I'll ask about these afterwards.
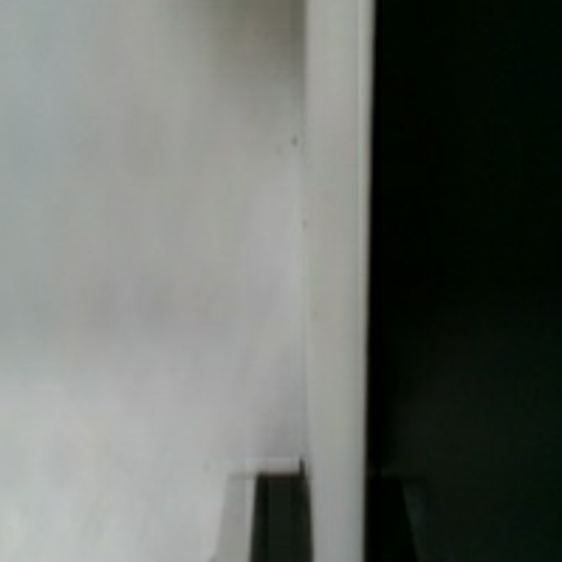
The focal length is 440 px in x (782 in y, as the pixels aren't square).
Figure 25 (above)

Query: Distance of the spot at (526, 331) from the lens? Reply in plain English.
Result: Depth: 86 millimetres.
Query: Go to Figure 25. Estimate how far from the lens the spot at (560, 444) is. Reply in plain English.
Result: 90 millimetres from the camera.
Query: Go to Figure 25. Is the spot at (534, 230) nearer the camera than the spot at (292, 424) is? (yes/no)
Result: Yes
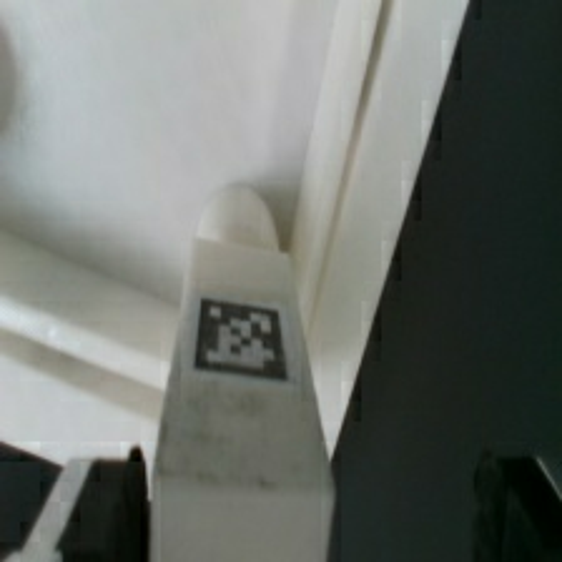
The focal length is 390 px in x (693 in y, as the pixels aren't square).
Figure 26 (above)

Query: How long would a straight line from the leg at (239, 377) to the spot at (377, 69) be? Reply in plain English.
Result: My estimate is 72 millimetres.
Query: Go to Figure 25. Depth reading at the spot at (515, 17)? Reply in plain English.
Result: Estimated at 75 millimetres.
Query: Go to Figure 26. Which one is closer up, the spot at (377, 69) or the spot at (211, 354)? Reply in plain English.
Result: Closer: the spot at (211, 354)
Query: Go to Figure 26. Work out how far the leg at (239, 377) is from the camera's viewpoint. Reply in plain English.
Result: The leg at (239, 377) sits about 85 millimetres away.
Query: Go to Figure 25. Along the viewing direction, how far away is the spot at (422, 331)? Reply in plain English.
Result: I'd estimate 86 millimetres.
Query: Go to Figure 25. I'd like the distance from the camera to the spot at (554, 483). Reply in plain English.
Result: The depth is 92 millimetres.
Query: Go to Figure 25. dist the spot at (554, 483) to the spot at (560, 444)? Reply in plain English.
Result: My estimate is 5 millimetres.
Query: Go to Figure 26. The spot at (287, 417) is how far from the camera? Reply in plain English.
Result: It's 79 millimetres away.
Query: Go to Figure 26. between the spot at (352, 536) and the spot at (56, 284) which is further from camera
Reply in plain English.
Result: My answer is the spot at (352, 536).
